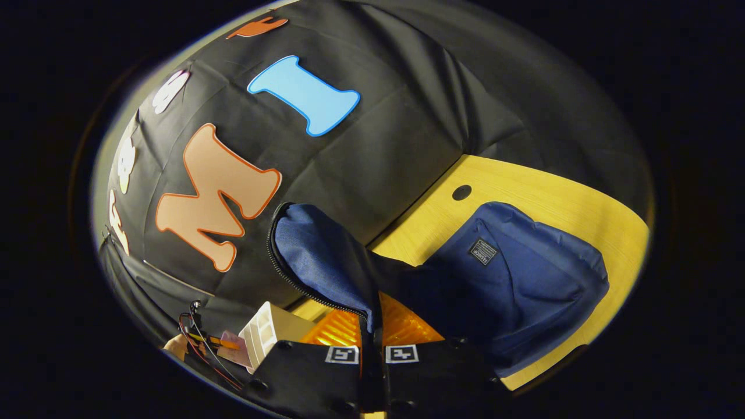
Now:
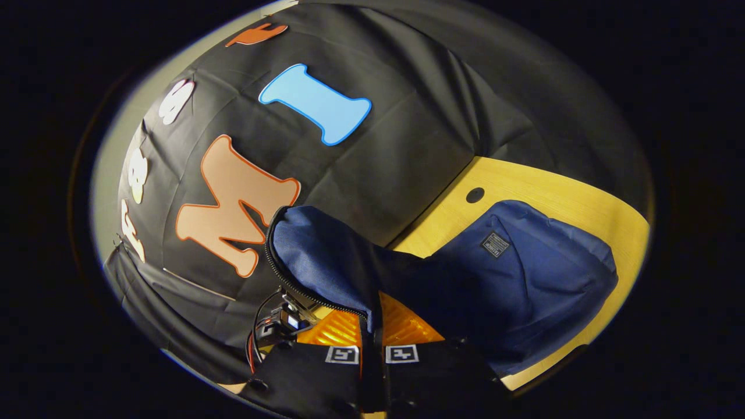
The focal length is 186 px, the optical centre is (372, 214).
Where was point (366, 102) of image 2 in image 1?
[355, 95]
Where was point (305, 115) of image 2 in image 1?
[292, 106]
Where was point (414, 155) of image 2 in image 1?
[401, 149]
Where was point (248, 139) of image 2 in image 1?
[232, 128]
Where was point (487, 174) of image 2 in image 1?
[475, 172]
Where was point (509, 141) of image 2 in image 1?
[499, 140]
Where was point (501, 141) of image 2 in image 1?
[490, 140]
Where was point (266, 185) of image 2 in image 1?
[247, 176]
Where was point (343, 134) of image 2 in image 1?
[329, 126]
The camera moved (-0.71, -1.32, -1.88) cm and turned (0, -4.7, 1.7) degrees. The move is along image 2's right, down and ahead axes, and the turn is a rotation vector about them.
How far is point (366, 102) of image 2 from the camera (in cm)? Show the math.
Match in image 1: (355, 95)
Lens distortion: too large to triangulate
Depth by eye ≈ 39.0 cm
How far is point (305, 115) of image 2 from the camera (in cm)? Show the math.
Match in image 1: (292, 106)
Lens distortion: too large to triangulate
Depth by eye ≈ 37.6 cm
